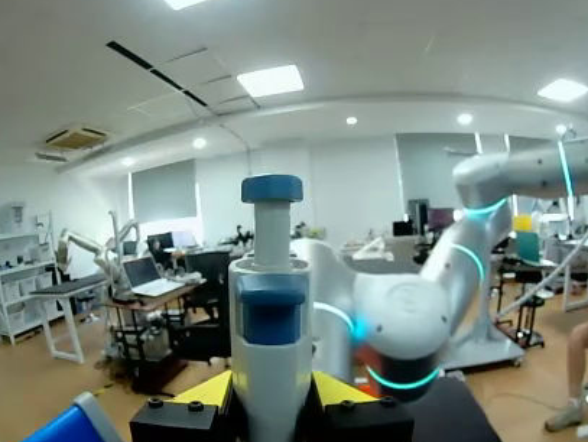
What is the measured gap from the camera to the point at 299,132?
4835 millimetres

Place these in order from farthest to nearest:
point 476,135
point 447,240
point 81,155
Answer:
point 476,135
point 81,155
point 447,240

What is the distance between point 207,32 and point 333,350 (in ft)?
7.79

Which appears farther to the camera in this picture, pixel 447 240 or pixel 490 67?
pixel 490 67

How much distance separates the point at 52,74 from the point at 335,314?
280.8cm

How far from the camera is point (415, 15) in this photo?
181.1 cm

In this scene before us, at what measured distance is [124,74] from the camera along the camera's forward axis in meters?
2.21

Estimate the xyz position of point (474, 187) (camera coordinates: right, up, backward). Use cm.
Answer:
(32.7, 7.0, -48.8)

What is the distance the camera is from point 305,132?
486.8cm

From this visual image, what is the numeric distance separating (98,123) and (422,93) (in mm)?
4002

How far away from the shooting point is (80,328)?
326.7cm

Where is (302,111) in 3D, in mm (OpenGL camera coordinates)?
(131, 1445, -3887)

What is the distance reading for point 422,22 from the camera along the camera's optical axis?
189.3 centimetres

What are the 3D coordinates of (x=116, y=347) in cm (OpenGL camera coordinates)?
(-168.8, -117.1, -238.7)

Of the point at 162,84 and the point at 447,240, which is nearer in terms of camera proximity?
the point at 447,240

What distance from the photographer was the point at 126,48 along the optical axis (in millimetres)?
1825

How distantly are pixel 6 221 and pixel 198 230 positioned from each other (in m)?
3.49

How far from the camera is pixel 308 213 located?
17.404ft

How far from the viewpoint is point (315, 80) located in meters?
3.09

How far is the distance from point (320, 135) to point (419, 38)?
9.898 ft

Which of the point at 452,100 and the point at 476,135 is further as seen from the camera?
the point at 476,135

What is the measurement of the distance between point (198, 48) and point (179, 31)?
31.3cm

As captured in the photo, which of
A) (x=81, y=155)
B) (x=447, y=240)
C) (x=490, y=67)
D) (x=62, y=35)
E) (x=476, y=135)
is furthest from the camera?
(x=476, y=135)
